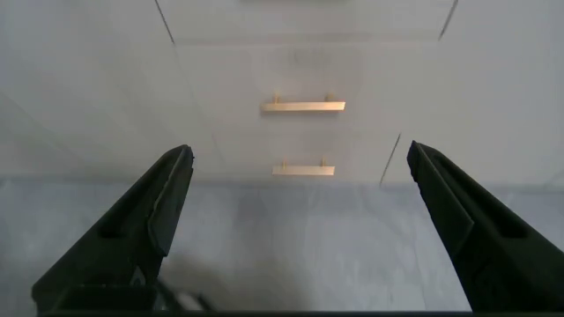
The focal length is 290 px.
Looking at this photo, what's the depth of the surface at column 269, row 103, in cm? 56.5cm
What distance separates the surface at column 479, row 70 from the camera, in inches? 18.6in
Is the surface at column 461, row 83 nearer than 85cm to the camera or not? yes
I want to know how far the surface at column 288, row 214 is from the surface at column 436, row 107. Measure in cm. 45.1cm
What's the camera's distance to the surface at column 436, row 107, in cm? 55.7cm
